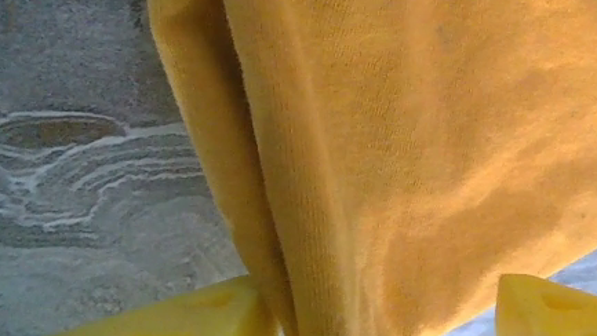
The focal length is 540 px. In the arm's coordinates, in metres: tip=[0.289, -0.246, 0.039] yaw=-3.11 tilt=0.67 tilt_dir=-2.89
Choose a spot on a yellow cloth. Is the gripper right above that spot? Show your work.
Yellow cloth: at (477, 17)
Going straight down, the gripper lands at: (360, 282)
Offset right in the picture ≈ 0.034 m
Offset up in the picture ≈ 0.044 m
Picture right, in the arm's axes = (cos(yaw), sin(yaw)) = (cos(-3.11), sin(-3.11)) = (-1.000, -0.032)
Picture up, in the arm's axes = (-sin(yaw), cos(yaw)) = (0.032, -1.000)
Move = offset right × picture right + offset up × picture up = 0.034 × (-1.000, -0.032) + 0.044 × (0.032, -1.000) = (-0.033, -0.045) m
Goal = tip + move = (0.289, -0.246) + (-0.033, -0.045) = (0.256, -0.291) m
Length of the move = √((-0.033)² + (-0.045)²) = 0.056 m
Lined up (within 0.02 m)? 0.056 ≥ 0.02, so no
